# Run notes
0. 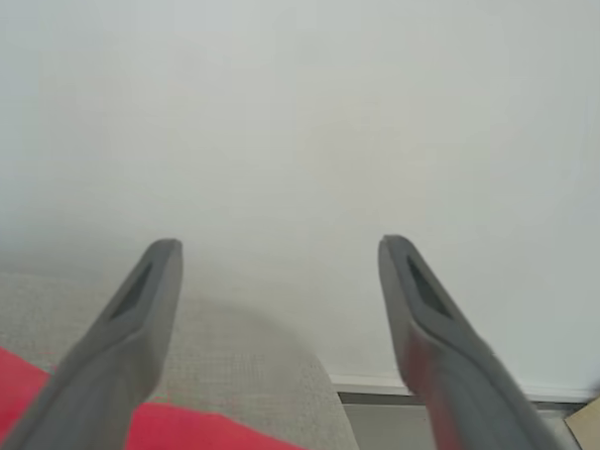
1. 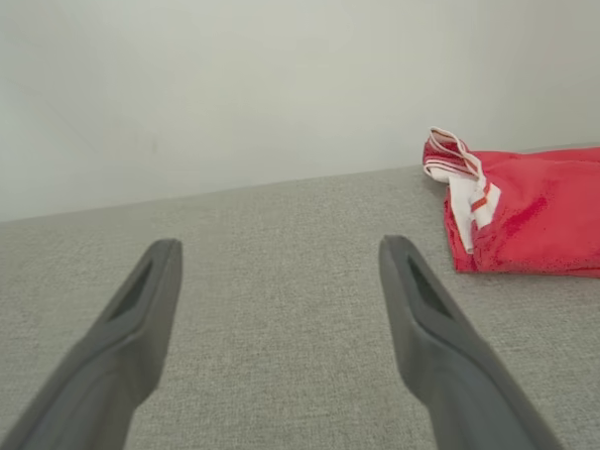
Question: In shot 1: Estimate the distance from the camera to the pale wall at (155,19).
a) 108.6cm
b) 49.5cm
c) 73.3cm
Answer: b

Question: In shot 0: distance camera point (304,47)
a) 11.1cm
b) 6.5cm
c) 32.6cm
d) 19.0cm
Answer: c

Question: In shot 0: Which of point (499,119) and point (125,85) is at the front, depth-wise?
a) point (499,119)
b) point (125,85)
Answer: b

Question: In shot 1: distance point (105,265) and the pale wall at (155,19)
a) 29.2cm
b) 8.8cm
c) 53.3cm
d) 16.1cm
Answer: a

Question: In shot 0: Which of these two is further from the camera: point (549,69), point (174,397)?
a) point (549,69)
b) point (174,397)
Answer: a

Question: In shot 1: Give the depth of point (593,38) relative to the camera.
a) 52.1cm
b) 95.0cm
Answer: a

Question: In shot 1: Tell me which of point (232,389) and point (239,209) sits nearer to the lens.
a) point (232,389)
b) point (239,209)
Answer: a

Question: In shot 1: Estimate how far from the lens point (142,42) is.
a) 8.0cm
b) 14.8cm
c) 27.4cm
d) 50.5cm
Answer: d

